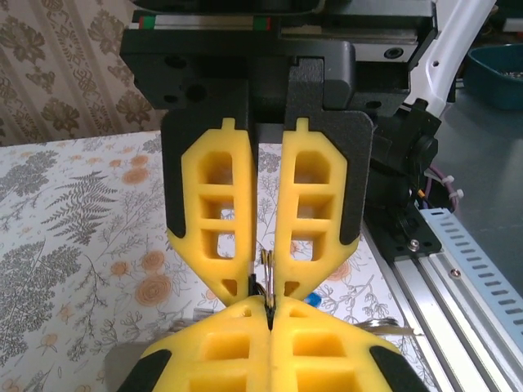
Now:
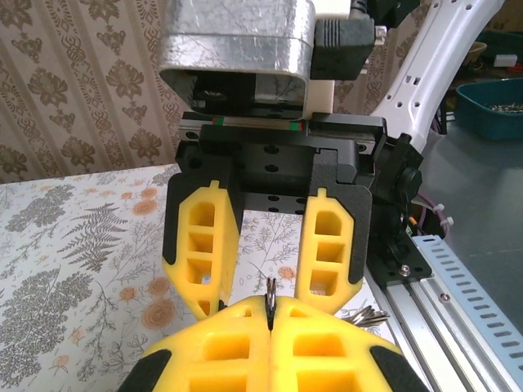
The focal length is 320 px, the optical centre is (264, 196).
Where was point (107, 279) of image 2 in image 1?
[96, 253]
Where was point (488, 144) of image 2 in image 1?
[498, 114]
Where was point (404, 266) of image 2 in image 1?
[414, 241]
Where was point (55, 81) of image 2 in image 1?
[29, 33]
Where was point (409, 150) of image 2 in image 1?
[424, 117]
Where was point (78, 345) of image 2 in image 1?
[68, 323]
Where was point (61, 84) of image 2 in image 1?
[37, 37]
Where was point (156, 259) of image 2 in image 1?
[149, 231]
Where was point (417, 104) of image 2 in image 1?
[436, 64]
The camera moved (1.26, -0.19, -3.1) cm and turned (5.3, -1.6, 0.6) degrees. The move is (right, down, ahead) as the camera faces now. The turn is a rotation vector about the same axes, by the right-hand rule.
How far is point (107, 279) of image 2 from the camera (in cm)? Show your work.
In image 1: (96, 253)
Lens distortion: small
Without the rotation = (96, 253) rotated by (-5.3, 1.6, -0.6) degrees = (105, 285)
Parallax in y = 285 - 279 = 6 px, too small to triangulate
Depth by eye ≈ 41.9 cm
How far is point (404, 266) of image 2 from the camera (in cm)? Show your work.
In image 1: (414, 241)
Lens distortion: small
Without the rotation = (414, 241) rotated by (-5.3, 1.6, -0.6) degrees = (428, 271)
Parallax in x = 428 - 404 = 24 px
Pixels from centre = 428 - 264 = 164 px
Depth = (focal length · move right - pixels from centre · move ahead) / parallax = (320 · 1.26 - 164 · (-3.1)) / 24 = (403.2 - (-508.4)) / 24 = 911.6 / 24 = 38.0 cm
